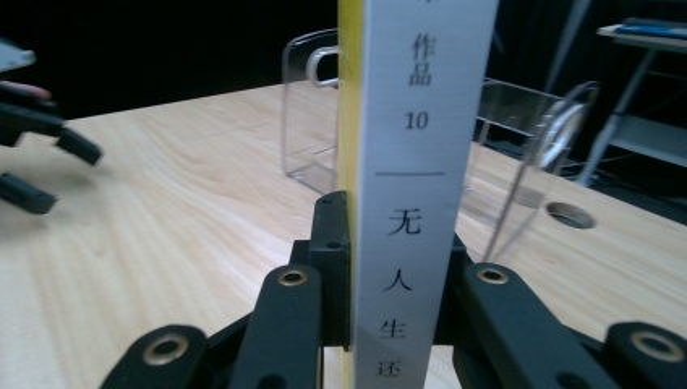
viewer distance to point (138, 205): 340 millimetres
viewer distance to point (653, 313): 272 millimetres
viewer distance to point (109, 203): 339 millimetres
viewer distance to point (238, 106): 583 millimetres
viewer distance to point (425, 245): 66 millimetres
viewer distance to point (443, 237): 65 millimetres
